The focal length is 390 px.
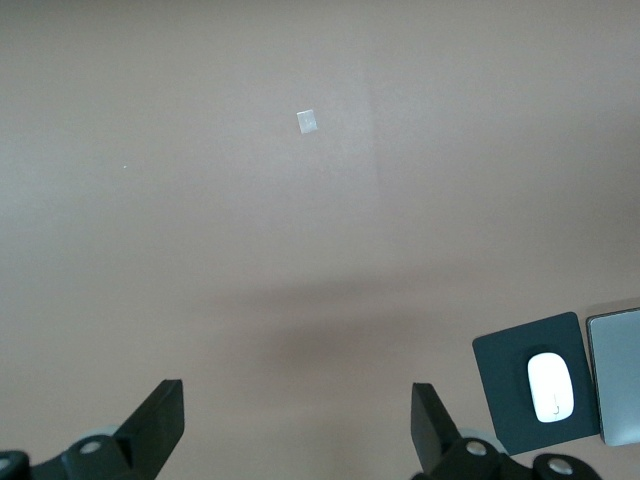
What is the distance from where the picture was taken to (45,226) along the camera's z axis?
589 mm

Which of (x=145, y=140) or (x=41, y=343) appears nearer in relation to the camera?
(x=145, y=140)

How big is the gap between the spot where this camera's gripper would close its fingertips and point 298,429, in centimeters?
51.4

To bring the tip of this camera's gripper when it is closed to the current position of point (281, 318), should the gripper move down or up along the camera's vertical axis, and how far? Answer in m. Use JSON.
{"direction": "down", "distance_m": 0.052}

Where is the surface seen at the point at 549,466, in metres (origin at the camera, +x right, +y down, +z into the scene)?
(0.056, 0.055, 0.095)

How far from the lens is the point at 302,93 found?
0.55 meters

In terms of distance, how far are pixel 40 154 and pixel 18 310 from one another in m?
0.25

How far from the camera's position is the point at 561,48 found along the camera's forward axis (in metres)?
0.53

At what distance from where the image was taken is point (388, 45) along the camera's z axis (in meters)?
0.54

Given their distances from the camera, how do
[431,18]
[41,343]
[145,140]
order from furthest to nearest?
[41,343] > [145,140] > [431,18]

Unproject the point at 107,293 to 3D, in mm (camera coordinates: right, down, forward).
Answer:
(-336, 76, 599)

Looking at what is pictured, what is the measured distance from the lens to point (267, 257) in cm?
58.5

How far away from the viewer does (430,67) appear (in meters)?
0.54

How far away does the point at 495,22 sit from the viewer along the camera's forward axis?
1.742ft

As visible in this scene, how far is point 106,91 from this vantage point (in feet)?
1.84

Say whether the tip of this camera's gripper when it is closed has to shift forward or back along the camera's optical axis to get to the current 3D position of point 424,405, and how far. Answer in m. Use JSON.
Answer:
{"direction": "back", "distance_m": 0.036}

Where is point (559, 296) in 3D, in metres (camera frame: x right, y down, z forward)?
(0.356, 0.078, 0.579)

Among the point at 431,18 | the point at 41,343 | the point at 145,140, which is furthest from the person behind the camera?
the point at 41,343

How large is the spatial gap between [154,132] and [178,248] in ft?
0.57

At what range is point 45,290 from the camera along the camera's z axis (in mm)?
602

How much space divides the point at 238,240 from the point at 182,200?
0.10 metres

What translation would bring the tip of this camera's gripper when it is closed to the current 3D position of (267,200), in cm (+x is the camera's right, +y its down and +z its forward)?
(-7.2, -12.7, 41.0)

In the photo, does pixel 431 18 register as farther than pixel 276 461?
No

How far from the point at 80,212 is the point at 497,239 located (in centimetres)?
62.8

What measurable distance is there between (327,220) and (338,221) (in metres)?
0.02

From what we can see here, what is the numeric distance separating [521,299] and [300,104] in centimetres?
43.7

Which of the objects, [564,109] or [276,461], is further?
[276,461]
